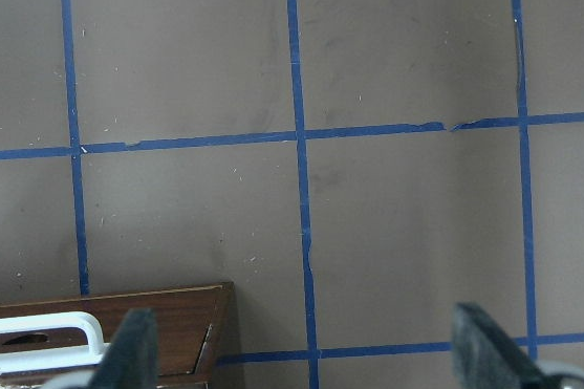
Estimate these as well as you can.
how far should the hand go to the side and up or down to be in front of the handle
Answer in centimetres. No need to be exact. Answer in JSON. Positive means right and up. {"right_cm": -15, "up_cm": -13}
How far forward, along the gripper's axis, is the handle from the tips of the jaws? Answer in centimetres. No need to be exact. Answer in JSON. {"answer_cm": 20}
